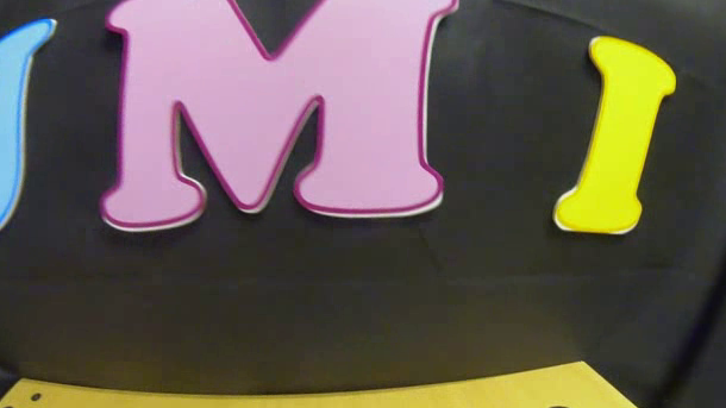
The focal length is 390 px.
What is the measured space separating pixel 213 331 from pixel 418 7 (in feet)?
1.56

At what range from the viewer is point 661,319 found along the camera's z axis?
48.6 centimetres

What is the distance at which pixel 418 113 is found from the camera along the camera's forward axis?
36.9 centimetres

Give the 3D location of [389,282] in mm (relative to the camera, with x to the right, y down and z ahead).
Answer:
(30, 102, 427)

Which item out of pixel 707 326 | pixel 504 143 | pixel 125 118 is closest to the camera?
pixel 125 118

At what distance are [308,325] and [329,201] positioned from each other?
0.18m

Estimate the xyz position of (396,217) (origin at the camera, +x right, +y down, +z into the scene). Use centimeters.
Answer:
(3.5, 1.5, 40.0)

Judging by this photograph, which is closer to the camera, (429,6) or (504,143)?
(429,6)

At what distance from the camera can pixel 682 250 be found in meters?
0.46

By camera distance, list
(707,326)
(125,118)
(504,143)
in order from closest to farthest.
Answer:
(125,118), (504,143), (707,326)

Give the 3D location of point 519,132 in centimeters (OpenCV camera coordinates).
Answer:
(16.7, -9.6, 38.9)

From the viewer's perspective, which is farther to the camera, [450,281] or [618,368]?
[618,368]

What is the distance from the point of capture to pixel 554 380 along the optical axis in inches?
19.45

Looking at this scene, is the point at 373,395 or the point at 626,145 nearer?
the point at 626,145

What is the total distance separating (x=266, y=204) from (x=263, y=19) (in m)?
0.21

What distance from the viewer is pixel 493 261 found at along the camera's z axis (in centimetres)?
43.4

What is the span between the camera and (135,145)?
33.7 centimetres

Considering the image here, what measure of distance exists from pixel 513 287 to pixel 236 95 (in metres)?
0.41

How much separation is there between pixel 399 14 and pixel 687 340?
0.80m

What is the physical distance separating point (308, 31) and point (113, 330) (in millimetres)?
466

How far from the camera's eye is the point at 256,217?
380 mm

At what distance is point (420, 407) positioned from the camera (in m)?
0.46

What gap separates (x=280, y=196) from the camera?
378mm
